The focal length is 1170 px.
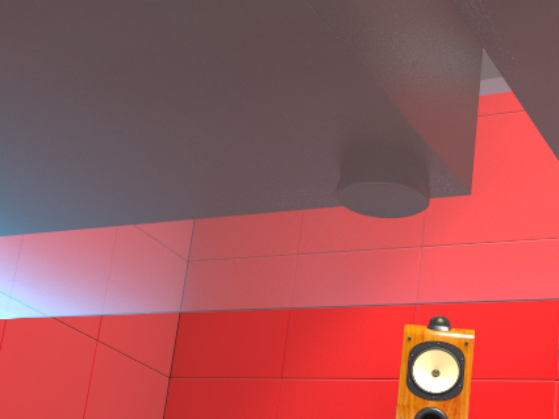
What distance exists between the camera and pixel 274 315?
449cm

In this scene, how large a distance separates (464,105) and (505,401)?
3493 mm

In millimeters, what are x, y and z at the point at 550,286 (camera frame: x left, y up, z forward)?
(-178, -52, 802)

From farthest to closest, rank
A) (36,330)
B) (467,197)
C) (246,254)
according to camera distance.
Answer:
(36,330) > (246,254) > (467,197)

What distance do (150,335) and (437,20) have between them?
407cm

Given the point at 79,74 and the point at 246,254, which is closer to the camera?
the point at 79,74

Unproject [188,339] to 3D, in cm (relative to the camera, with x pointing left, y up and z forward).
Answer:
(36, -52, 463)

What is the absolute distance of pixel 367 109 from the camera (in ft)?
1.95

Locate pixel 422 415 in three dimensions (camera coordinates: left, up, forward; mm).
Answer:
(-415, -604, 3452)

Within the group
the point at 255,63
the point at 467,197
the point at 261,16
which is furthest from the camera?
the point at 467,197

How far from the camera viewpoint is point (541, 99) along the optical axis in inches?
22.3

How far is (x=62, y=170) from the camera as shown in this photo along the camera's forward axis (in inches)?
28.0

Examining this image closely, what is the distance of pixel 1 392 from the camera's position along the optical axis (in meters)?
3.72

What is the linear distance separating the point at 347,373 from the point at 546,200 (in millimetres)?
3623

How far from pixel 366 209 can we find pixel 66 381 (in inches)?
136

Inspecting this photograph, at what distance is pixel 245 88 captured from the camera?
59cm

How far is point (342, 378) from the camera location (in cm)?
425

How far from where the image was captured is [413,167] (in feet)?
2.14

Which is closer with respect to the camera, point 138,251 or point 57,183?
point 57,183

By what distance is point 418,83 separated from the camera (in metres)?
0.56

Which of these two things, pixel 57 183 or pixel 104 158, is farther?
pixel 57 183

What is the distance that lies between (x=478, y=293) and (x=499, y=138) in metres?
0.24

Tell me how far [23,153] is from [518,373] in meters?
3.45
